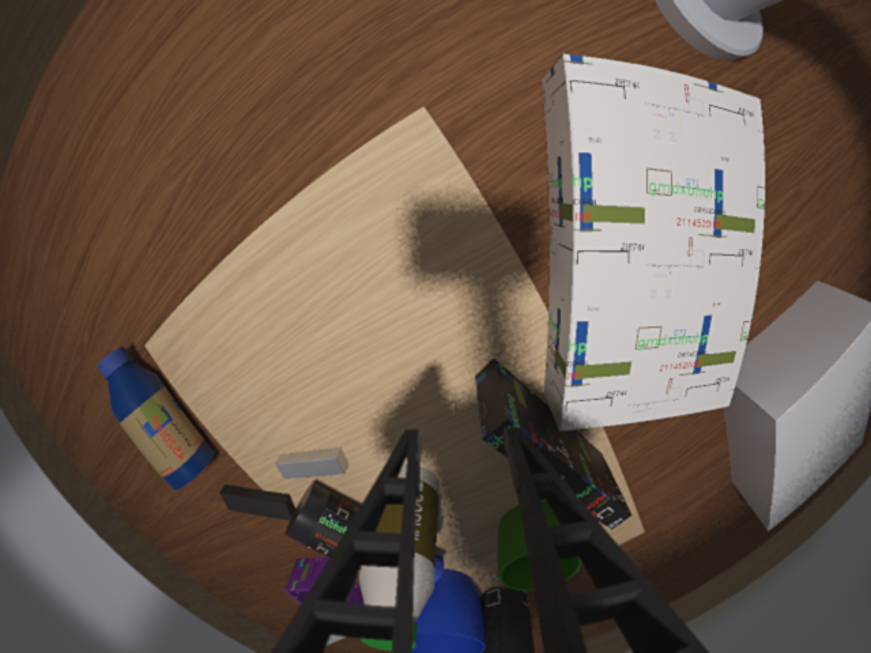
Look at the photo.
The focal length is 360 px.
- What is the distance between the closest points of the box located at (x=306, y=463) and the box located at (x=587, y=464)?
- 11.6 cm
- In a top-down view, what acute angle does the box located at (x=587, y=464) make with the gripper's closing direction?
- 41 deg
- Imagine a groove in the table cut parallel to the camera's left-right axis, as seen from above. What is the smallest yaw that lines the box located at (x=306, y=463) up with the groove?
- 15 deg
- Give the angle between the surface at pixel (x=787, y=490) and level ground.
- 0 deg
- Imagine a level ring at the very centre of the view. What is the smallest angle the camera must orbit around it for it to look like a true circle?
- 20 deg
